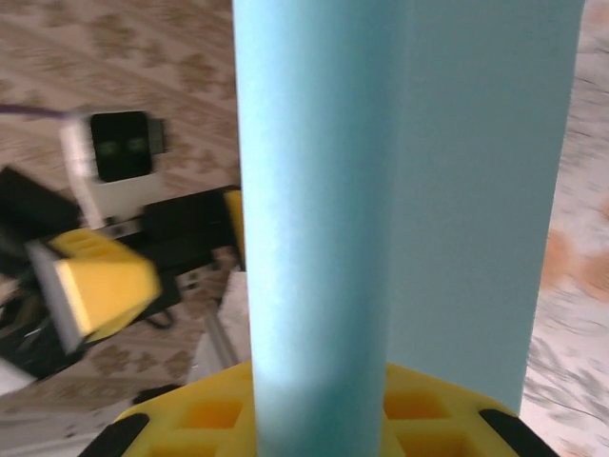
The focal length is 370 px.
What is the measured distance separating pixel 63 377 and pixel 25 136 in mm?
441

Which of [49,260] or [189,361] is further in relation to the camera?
[189,361]

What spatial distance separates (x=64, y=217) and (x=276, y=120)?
0.925ft

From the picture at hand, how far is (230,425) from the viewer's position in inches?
2.55

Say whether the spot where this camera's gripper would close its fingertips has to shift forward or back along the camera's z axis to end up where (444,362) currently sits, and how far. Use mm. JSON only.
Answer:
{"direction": "forward", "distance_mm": 38}

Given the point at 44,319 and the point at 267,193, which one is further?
the point at 44,319

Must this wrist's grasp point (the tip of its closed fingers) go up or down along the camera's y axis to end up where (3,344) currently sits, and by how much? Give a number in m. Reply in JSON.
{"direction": "down", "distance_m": 0.052}

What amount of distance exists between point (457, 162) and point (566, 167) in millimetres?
172

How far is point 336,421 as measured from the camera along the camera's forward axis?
4.8 cm

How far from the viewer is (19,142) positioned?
0.562 meters

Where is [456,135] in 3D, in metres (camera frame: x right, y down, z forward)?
(0.045, -0.028, 0.112)

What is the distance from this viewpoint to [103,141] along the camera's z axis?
0.720 feet

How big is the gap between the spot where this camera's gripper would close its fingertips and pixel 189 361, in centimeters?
78.7

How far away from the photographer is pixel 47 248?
6.66 inches

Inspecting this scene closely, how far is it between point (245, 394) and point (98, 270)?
0.118m

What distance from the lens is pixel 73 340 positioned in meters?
0.172

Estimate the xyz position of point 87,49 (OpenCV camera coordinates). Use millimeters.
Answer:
(-341, -277, 568)

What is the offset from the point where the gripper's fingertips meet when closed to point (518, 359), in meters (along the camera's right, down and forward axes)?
(0.075, 0.012, 0.039)

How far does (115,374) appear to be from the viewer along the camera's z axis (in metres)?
0.732

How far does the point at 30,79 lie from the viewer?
549mm

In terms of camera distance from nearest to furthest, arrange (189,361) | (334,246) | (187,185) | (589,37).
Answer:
1. (334,246)
2. (589,37)
3. (187,185)
4. (189,361)

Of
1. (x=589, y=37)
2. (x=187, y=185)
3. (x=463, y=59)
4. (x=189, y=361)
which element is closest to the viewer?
(x=463, y=59)

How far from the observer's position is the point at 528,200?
4.64 inches

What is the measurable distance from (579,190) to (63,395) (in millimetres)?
853

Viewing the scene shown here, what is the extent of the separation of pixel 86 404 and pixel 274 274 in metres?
0.873

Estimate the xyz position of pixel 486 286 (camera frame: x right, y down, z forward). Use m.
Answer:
(0.061, 0.020, 0.126)
